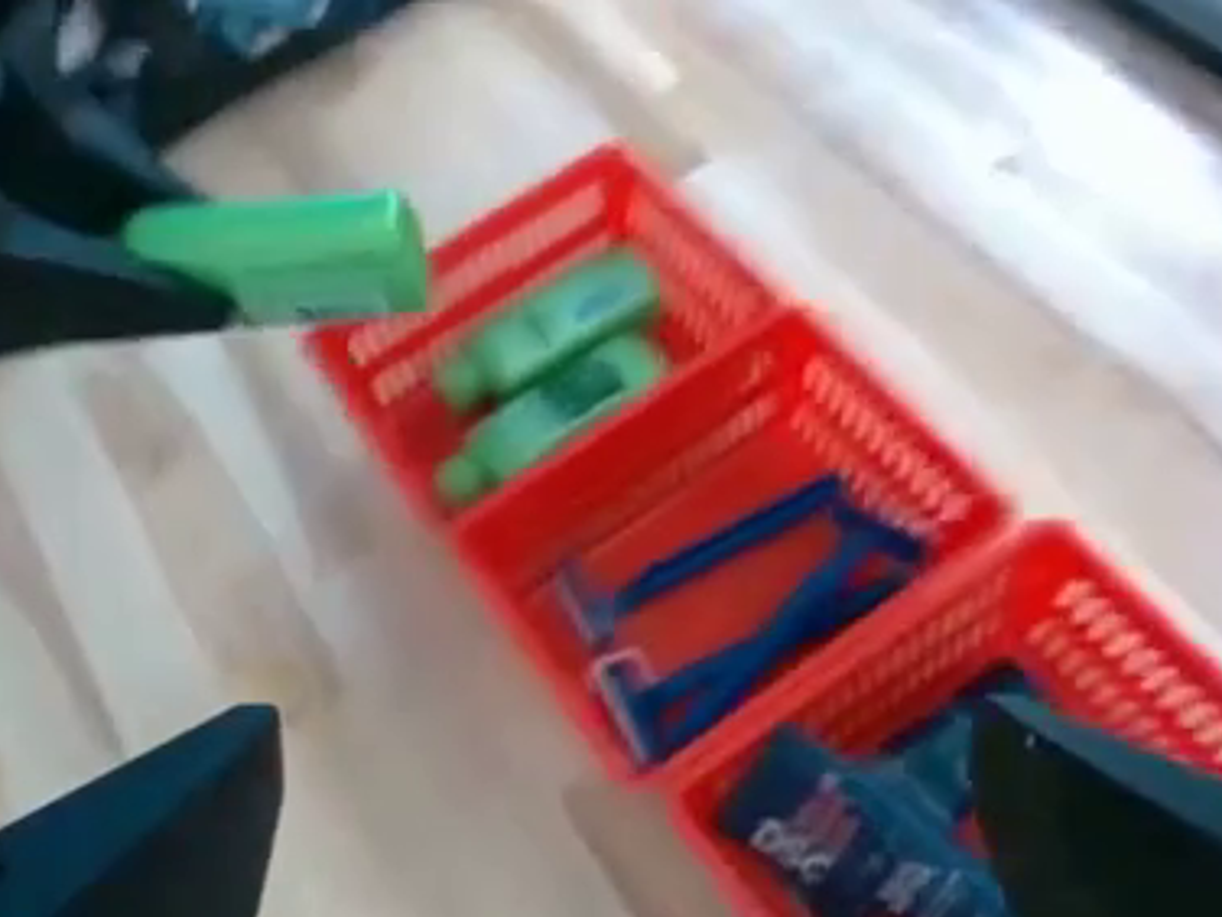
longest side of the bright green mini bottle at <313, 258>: 6.8 centimeters
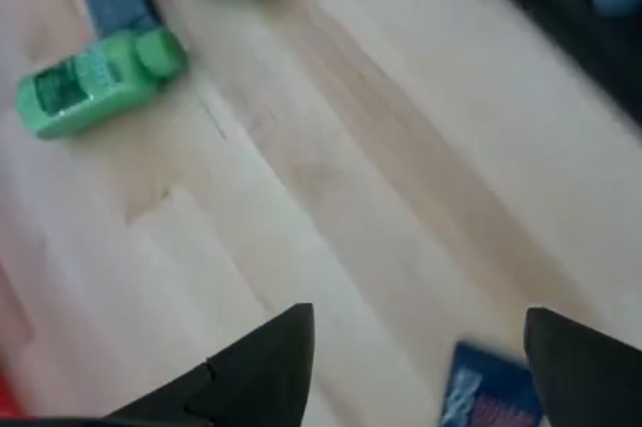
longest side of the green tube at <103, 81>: 9.9 centimeters
